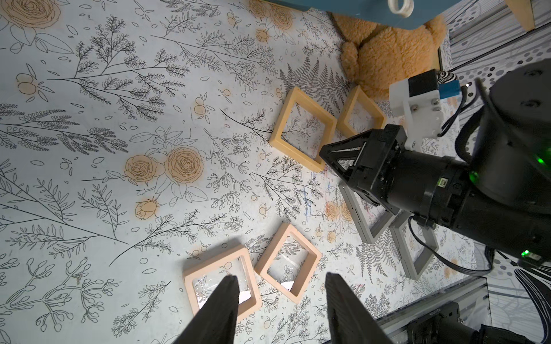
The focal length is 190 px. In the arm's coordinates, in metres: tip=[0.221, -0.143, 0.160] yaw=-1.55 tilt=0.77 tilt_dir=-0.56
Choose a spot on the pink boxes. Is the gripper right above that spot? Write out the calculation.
Pink boxes: pixel (214, 262)
Where the gripper would land: (217, 237)
Error right in the image ≈ -0.005 m
Error up in the image ≈ -0.022 m
Image right, in the arm's axes = (cos(yaw), sin(yaw)) = (cos(-1.55), sin(-1.55)) = (0.021, -1.000)
Image up, in the arm's axes = (-sin(yaw), cos(yaw)) = (1.000, 0.021)
Move = error right × image right + error up × image up = -0.005 × (0.021, -1.000) + (-0.022) × (1.000, 0.021) = (-0.022, 0.005) m
Target = tip + move = (0.221, -0.143) + (-0.022, 0.005) = (0.199, -0.138) m
Length of the move = √((-0.022)² + 0.005²) = 0.023 m
Lined up (within 0.02 m)? 0.023 ≥ 0.02, so no
